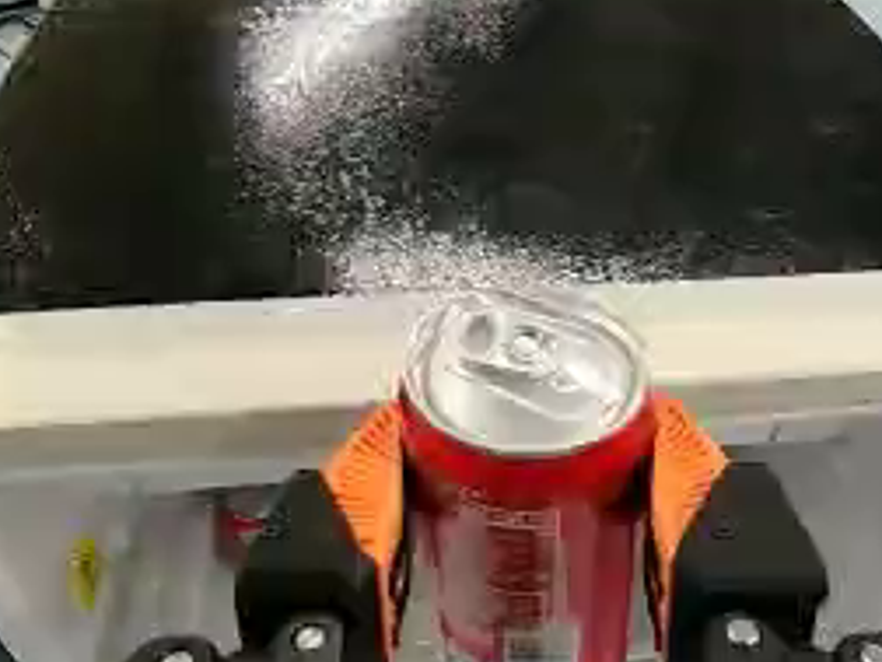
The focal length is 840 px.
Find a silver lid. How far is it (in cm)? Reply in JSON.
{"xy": [512, 373], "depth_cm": 17.6}
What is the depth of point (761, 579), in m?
0.135
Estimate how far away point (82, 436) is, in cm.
25.1
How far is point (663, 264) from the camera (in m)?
0.322
